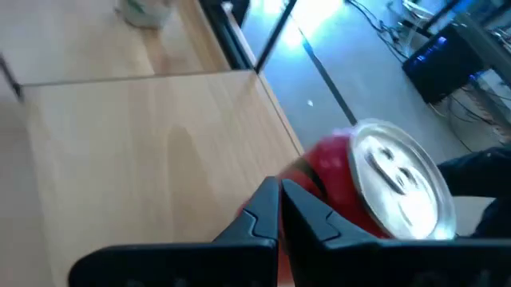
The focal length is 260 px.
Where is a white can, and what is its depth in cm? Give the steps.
Location: (146, 13)
Edge pixels: (122, 14), (169, 14)
Apparent size = 169 - 122 = 47 px
Real size ≈ 5.2 cm
Distance = focal length * real size / apparent size = 260 * 5.2 / 47 = 28.8 cm
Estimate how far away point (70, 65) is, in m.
0.248
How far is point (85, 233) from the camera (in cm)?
15.5
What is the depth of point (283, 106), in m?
1.568
